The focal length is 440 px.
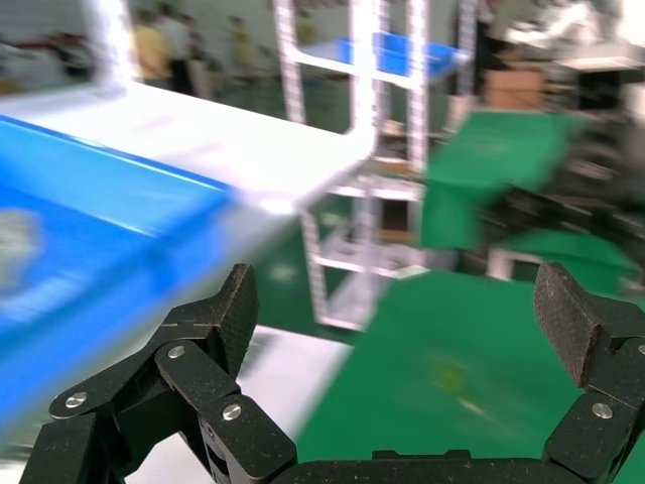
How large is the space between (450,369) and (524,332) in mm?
156

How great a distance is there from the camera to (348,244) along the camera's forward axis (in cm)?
217.6

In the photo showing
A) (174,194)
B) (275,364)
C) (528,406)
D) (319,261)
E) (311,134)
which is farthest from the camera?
(319,261)

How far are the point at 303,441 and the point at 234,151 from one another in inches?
15.53

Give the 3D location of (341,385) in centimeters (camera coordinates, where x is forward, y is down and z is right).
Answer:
(61.9, 20.4, 2.7)

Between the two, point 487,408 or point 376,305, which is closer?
point 487,408

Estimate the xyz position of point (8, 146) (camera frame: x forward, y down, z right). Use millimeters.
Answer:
(462, -94, -308)

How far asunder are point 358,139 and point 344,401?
37.1 centimetres

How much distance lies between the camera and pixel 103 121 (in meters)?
0.663

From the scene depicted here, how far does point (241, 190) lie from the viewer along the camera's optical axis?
540mm

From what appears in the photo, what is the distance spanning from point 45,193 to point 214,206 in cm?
23.5

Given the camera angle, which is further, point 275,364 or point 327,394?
point 275,364

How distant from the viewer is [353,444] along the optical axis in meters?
0.528

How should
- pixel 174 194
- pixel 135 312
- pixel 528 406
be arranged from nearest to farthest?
1. pixel 135 312
2. pixel 174 194
3. pixel 528 406

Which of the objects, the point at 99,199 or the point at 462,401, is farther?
the point at 462,401

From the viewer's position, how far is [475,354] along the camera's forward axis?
65.0 centimetres

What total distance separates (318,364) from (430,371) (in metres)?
0.281

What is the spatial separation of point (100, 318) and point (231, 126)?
46.5cm

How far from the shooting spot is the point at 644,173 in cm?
31.3

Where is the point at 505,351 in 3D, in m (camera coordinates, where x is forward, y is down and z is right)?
(0.649, 0.169, 0.282)

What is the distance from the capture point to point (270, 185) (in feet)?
1.797

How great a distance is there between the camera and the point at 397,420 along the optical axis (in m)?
0.553

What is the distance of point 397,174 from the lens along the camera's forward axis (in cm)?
188.6
